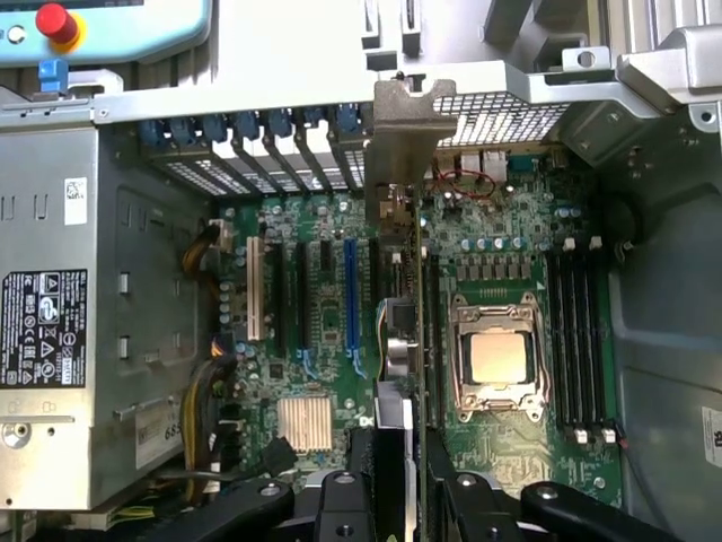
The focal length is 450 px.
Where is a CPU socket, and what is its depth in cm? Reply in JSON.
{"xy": [500, 373], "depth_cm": 35.1}
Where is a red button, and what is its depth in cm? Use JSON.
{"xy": [56, 23], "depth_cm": 38.2}
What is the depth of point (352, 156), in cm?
29.7
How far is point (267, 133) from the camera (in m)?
0.276
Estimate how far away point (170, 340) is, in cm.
31.8
